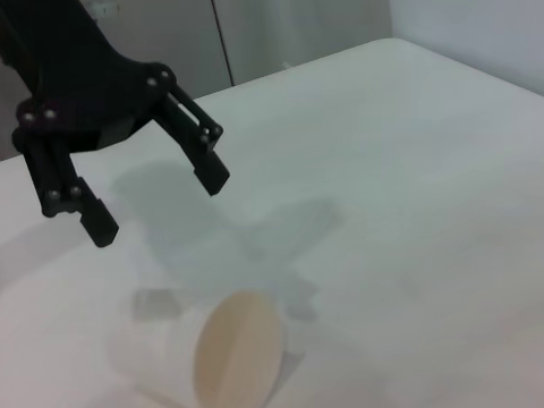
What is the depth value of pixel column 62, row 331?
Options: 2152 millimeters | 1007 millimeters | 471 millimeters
471 millimeters
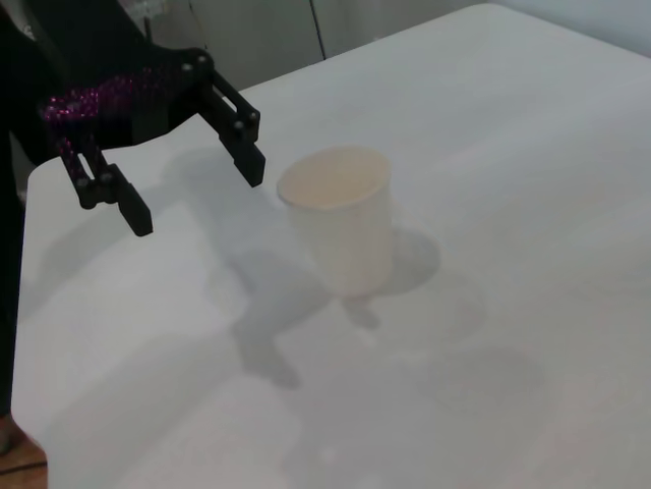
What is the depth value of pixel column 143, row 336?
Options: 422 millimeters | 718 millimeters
422 millimeters
